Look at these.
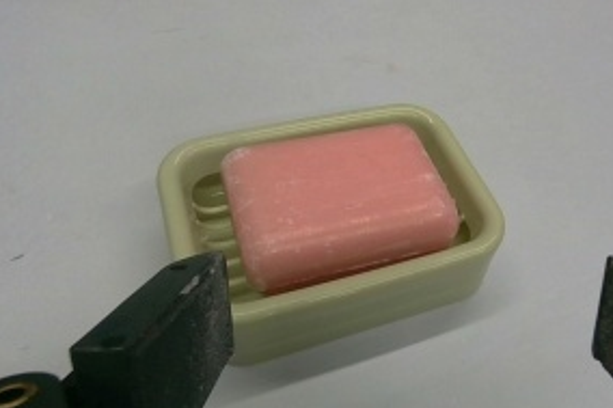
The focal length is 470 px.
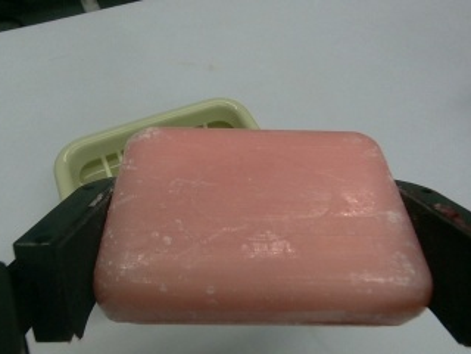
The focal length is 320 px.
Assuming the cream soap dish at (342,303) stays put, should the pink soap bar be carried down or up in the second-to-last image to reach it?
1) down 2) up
1
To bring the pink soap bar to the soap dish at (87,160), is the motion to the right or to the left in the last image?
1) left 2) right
1
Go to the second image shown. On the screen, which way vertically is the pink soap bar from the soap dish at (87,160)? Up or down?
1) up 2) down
2
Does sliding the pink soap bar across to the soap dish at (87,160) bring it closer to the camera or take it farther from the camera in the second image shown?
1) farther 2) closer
1
